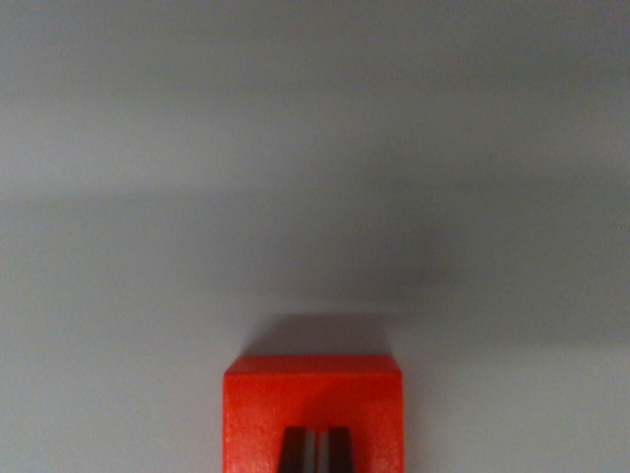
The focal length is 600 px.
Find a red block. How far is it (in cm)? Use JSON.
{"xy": [272, 393], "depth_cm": 14.6}
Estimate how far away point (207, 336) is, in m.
0.167
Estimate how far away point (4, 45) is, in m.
0.166
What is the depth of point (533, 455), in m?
0.166
